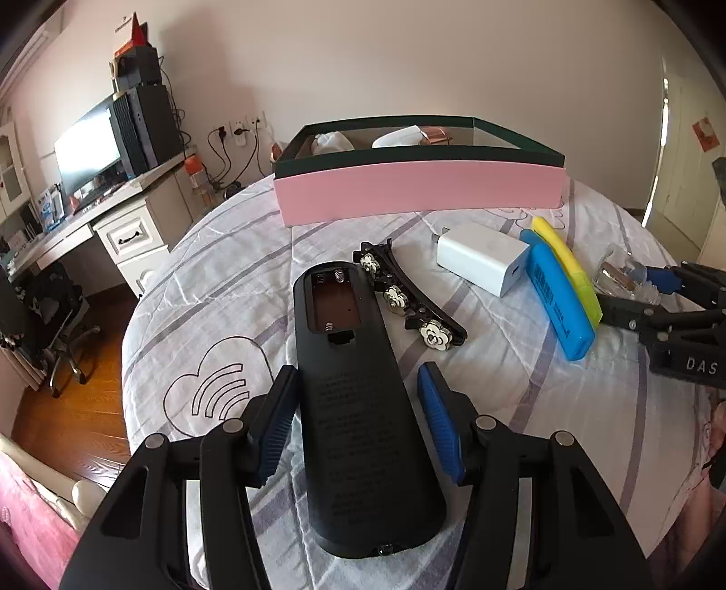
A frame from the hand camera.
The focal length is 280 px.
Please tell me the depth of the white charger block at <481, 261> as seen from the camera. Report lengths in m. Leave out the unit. 0.147
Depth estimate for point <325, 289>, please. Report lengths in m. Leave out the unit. 0.148
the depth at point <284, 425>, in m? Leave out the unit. 0.087
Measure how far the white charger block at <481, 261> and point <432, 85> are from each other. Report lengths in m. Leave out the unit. 1.363
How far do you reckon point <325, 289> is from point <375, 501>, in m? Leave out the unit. 0.107
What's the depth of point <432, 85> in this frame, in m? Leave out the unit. 1.021
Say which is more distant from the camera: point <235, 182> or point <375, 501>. point <235, 182>
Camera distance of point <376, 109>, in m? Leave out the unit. 1.089
